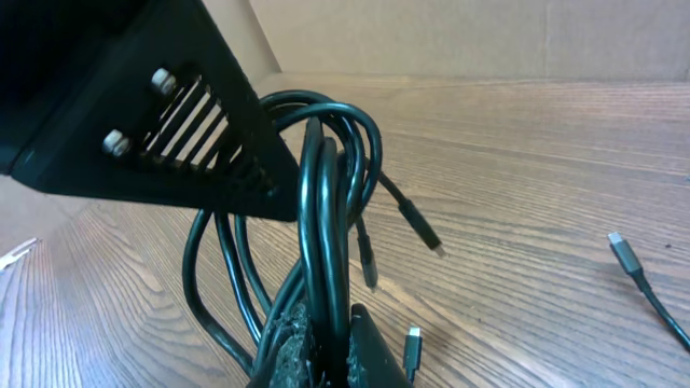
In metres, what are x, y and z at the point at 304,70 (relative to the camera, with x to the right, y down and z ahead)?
(-0.094, -0.308, 0.880)

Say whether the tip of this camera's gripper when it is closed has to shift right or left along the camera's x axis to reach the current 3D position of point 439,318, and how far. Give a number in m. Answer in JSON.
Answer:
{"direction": "right", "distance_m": 0.083}

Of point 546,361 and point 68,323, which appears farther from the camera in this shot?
point 68,323

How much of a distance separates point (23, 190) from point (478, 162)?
0.85 metres

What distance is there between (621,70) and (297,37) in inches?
24.84

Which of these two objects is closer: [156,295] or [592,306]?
[592,306]

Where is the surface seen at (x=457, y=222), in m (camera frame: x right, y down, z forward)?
(0.120, 0.031, 0.361)

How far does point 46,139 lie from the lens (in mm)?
83

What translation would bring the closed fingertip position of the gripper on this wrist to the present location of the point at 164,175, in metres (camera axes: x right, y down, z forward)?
(-0.052, -0.040, 0.007)

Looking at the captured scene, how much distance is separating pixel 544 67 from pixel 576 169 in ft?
0.66

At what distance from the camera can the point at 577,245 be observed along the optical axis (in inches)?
11.66

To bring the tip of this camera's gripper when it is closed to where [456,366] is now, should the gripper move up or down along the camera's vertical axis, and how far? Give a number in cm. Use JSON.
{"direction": "down", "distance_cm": 9.7}

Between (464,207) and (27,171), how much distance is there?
0.36 meters

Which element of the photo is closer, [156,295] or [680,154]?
[680,154]

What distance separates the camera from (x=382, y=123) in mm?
560

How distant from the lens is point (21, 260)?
70.4 cm

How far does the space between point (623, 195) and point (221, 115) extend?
358 mm

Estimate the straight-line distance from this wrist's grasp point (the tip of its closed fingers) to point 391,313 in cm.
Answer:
23.6

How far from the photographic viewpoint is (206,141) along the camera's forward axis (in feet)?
0.38

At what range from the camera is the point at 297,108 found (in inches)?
5.03

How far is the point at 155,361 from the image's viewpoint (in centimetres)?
37.6

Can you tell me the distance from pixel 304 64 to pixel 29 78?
834 mm

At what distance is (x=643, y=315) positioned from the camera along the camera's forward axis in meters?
0.24

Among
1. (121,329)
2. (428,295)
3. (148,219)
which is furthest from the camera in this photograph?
(148,219)

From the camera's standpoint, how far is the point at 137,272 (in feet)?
1.69

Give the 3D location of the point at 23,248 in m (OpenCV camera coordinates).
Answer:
(-0.661, 0.116, 0.718)

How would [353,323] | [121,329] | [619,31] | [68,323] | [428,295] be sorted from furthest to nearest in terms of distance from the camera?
[68,323] > [121,329] > [619,31] > [428,295] > [353,323]
